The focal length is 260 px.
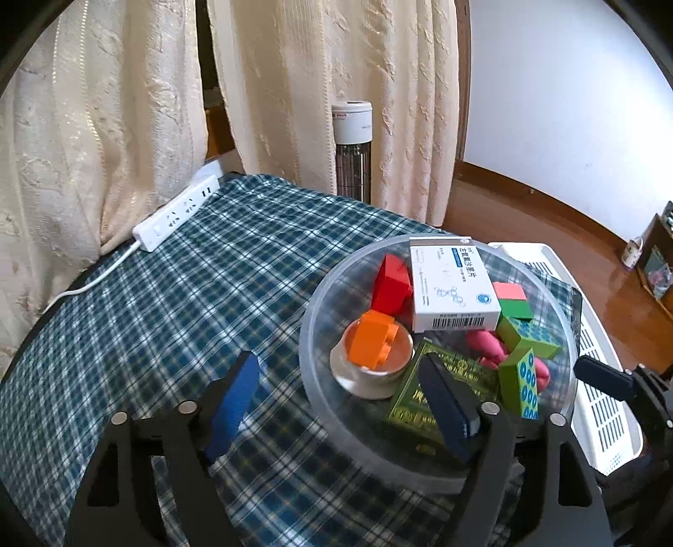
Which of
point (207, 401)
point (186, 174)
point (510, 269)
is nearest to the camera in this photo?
point (207, 401)

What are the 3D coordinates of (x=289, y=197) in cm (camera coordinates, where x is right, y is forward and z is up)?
(-7.7, 39.2, 13.9)

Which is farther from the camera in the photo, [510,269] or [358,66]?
[358,66]

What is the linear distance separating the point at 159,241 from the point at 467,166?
2.591 metres

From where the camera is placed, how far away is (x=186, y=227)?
0.364m

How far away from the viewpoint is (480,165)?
2.016 m

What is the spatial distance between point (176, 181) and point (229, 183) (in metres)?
0.114

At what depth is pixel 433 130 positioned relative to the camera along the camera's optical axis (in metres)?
1.069

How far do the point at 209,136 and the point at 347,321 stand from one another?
494 mm

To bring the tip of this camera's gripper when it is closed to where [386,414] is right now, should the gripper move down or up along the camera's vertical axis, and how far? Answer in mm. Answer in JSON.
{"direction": "down", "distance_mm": 36}

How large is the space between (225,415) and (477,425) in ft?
0.271

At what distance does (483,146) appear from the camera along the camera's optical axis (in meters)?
1.876

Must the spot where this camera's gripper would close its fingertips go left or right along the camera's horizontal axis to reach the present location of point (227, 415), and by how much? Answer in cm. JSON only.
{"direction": "left", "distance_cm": 3.8}

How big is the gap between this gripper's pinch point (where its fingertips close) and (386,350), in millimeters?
44

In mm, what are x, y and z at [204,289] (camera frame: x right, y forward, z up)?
(-147, 259, -5)

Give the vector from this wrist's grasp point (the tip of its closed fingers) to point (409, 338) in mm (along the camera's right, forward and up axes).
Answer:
(52, 47, -4)

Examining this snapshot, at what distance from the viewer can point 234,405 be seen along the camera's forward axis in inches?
3.23

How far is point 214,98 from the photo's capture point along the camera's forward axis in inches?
15.18

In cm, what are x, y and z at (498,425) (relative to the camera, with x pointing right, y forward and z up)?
(5.0, 6.0, -4.4)

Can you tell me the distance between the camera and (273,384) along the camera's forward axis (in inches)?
7.24

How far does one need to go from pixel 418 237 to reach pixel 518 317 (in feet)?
0.392

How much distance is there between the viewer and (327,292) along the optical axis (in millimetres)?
204

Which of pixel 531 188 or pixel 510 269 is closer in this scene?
pixel 510 269

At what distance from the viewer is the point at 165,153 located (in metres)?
0.276

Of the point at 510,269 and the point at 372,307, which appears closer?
the point at 372,307

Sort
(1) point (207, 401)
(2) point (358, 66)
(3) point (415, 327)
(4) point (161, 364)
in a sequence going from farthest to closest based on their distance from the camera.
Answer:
1. (2) point (358, 66)
2. (4) point (161, 364)
3. (3) point (415, 327)
4. (1) point (207, 401)

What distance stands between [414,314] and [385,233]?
0.157 metres
